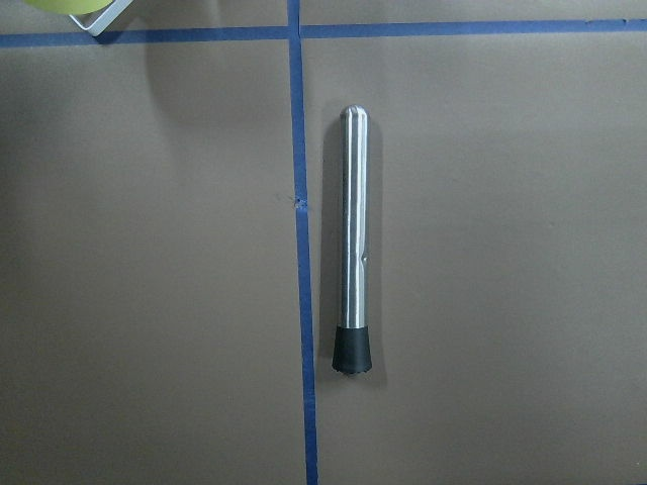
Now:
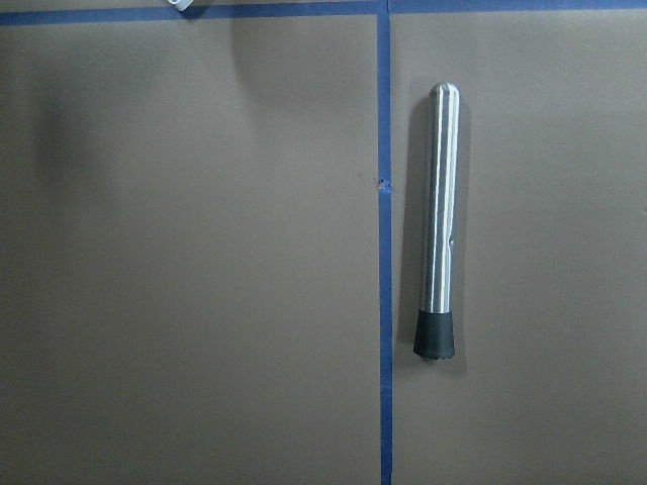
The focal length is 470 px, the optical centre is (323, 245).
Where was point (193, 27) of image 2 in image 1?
[108, 52]
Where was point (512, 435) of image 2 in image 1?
[432, 445]
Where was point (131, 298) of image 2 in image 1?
[52, 320]
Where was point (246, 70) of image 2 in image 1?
[161, 93]
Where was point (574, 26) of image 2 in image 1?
[478, 50]
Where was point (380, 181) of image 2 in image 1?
[297, 200]
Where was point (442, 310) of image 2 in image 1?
[358, 326]
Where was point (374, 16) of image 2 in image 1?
[286, 41]
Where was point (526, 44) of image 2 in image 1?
[432, 68]
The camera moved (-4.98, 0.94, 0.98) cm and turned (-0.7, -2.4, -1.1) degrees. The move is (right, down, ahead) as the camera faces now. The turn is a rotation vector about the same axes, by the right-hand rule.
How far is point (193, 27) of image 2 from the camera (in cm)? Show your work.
Same point in image 1: (108, 52)
Lens distortion: small
With the camera's turn undone = (108, 52) rotated by (0.7, 2.4, 1.1) degrees = (134, 45)
Shift in x = 134 - 193 = -59 px
Pixels from centre = 134 - 323 = -189 px
Depth = (focal length · move right - pixels from centre · move ahead) / shift = (470 · (-4.98) - (-189) · 0.98) / (-59) = (-2340.6 - (-185.22)) / (-59) = -2155.38 / (-59) = 36.5 cm
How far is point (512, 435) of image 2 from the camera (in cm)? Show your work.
Same point in image 1: (432, 445)
Lens distortion: small
With the camera's turn undone = (432, 445) rotated by (0.7, 2.4, 1.1) degrees = (448, 443)
Shift in x = 448 - 512 = -64 px
Pixels from centre = 448 - 323 = 125 px
Depth = (focal length · move right - pixels from centre · move ahead) / shift = (470 · (-4.98) - 125 · 0.98) / (-64) = (-2340.6 - 122.5) / (-64) = -2463.1 / (-64) = 38.5 cm
